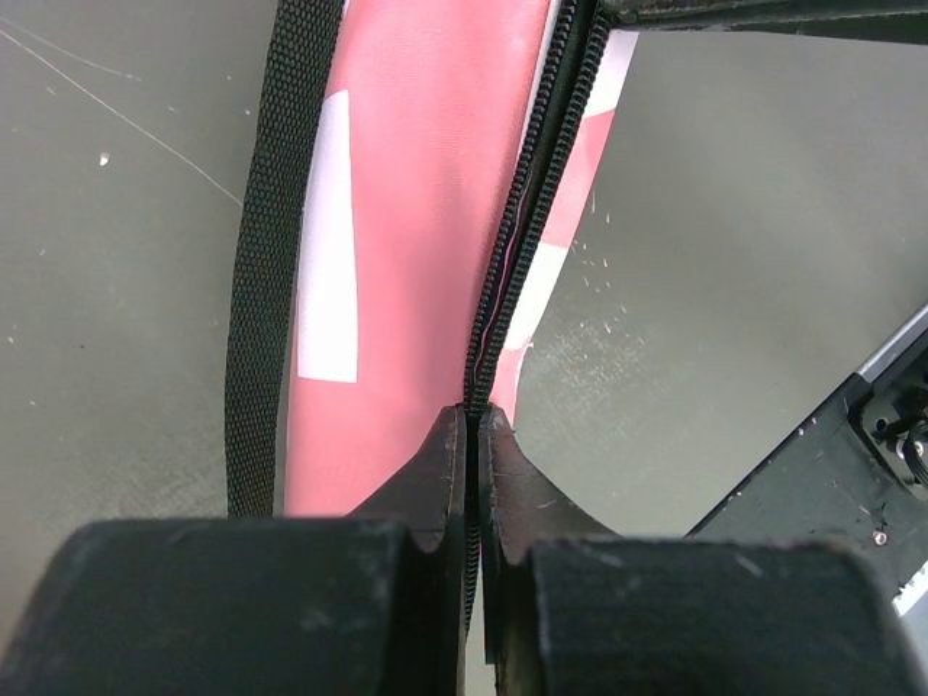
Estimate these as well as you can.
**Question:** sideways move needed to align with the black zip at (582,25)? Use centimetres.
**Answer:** 2.1 centimetres right

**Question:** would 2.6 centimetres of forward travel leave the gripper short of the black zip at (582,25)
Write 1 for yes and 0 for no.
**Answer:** 1

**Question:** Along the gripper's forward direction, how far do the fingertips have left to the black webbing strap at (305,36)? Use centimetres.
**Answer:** About 10.0 centimetres

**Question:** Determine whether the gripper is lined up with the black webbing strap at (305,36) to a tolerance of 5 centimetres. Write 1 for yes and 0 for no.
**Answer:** 0

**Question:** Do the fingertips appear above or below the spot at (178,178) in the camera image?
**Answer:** Below

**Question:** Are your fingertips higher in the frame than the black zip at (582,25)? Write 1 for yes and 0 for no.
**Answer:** 0

